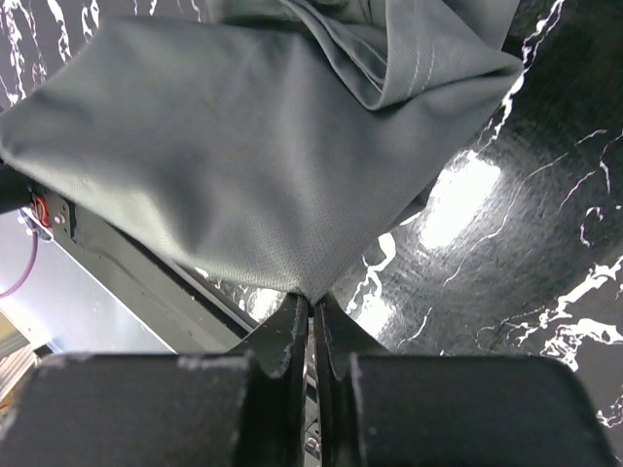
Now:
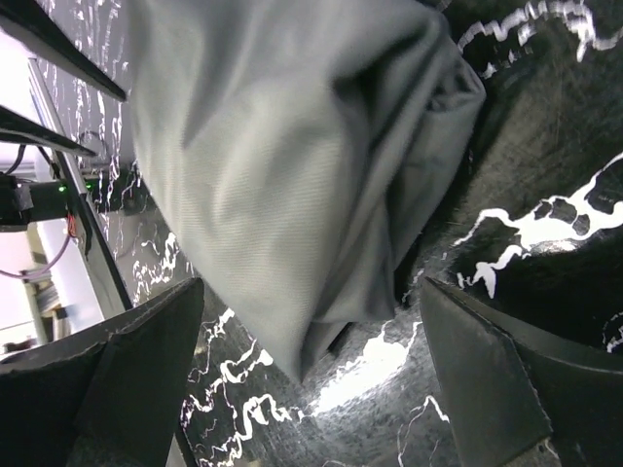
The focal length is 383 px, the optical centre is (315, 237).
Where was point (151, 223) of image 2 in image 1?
hidden
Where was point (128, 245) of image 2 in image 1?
hidden
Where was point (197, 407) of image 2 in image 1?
hidden
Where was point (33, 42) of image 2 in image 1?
out of view
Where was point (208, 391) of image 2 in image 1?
hidden
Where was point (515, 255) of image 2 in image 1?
out of view
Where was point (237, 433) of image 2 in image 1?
[370, 269]
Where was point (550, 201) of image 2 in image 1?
out of view
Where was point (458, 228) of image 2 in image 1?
out of view
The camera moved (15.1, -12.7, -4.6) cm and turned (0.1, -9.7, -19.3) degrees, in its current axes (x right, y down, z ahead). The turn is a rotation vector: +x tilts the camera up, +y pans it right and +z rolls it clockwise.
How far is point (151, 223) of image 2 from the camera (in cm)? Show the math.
Same point in image 1: hidden, so can't triangulate
Depth: about 39.4 cm
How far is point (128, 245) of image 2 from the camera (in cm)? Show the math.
Same point in image 1: hidden, so can't triangulate
Depth: about 47.0 cm
